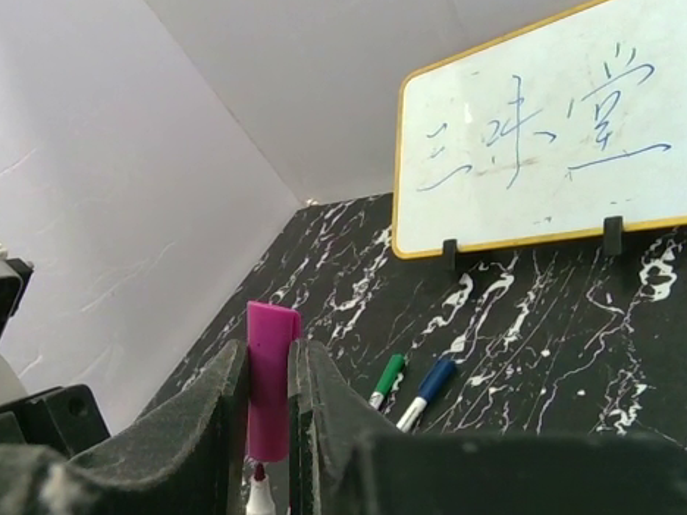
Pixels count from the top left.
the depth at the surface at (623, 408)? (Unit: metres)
around 0.378 metres
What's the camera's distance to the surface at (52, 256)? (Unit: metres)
around 0.696 metres
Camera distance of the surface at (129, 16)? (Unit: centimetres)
around 78.5 centimetres
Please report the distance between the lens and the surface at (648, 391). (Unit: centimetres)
around 37.8 centimetres
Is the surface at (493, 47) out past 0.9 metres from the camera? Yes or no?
no
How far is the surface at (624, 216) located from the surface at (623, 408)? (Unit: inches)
around 6.3 inches
